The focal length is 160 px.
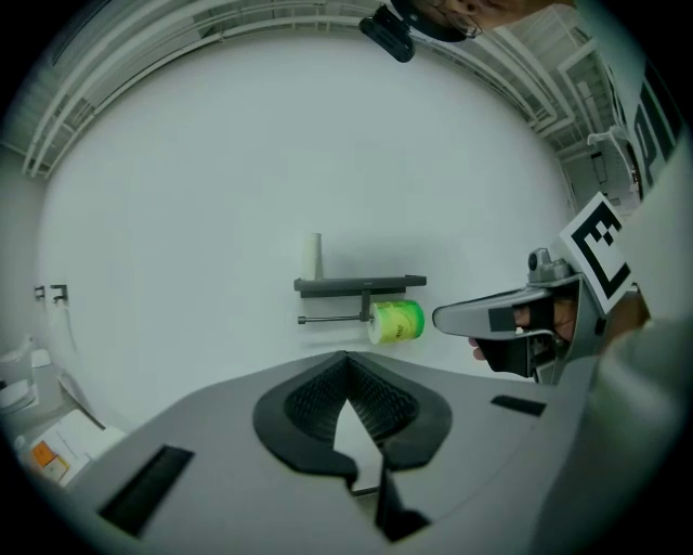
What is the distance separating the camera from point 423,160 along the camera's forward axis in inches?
17.36

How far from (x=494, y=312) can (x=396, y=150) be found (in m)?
0.546

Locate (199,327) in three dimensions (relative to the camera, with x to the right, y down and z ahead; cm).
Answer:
(-40.3, 14.4, 34.9)

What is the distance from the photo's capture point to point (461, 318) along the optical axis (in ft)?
0.321

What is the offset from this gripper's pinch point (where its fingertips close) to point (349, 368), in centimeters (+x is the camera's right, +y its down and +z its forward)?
(-0.6, 0.6, -1.3)

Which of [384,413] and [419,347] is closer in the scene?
[384,413]

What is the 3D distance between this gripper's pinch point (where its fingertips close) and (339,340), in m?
0.322

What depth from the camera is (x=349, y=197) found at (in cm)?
40.9

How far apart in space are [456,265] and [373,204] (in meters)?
0.323

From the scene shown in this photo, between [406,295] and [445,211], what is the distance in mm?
297

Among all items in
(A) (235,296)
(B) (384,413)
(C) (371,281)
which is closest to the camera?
(B) (384,413)

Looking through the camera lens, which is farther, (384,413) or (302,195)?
(302,195)

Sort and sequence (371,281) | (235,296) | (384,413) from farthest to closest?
(235,296) > (371,281) > (384,413)

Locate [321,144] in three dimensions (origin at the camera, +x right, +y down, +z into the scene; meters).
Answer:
(-0.073, -0.379, 0.396)

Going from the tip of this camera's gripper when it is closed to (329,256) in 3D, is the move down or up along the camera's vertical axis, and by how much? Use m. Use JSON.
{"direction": "up", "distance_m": 0.101}

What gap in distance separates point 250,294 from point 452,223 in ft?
2.037

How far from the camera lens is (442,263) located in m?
0.454

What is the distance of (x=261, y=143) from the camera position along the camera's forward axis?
37.0 centimetres

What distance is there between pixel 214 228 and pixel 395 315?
495 mm

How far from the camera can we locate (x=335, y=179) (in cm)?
40.3

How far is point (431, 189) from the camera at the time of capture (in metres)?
0.445

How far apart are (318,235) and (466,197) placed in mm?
528

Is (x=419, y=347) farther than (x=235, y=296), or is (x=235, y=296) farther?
(x=419, y=347)

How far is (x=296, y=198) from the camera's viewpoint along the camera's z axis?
38.9 cm

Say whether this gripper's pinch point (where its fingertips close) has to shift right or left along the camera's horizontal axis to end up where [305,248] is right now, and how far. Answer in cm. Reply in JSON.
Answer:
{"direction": "left", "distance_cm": 9.4}

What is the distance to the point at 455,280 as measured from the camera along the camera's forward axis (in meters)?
0.462

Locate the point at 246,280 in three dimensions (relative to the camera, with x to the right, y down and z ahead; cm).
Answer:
(-25.0, 1.2, 37.2)
